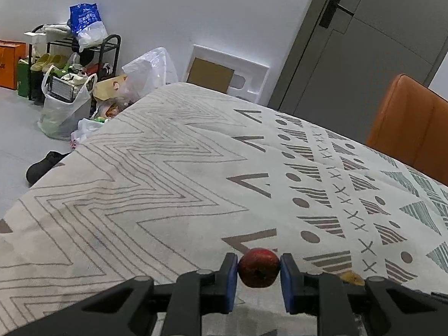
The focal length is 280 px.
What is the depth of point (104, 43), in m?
1.218
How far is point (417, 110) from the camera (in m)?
0.686
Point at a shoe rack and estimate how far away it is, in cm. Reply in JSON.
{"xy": [69, 64], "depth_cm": 123.6}
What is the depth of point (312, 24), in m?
1.345
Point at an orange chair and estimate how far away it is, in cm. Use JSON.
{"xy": [426, 132], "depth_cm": 74.0}
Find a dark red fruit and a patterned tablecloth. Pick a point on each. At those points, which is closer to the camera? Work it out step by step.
Dark red fruit: at (259, 266), depth ≈ 13.4 cm
Patterned tablecloth: at (172, 182), depth ≈ 23.6 cm
Comparison: 13.4 < 23.6
Closer: dark red fruit
